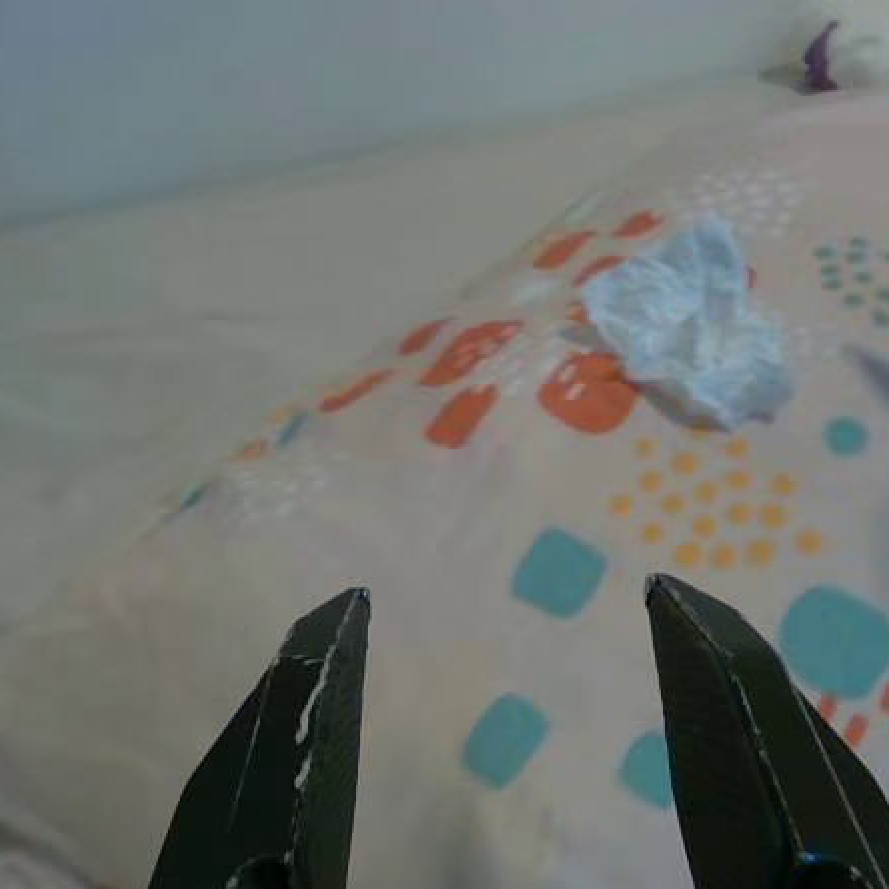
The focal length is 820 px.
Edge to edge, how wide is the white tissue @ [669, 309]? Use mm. Somewhere near 44 millimetres.
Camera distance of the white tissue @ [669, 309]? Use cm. I'd say 26.3 centimetres.
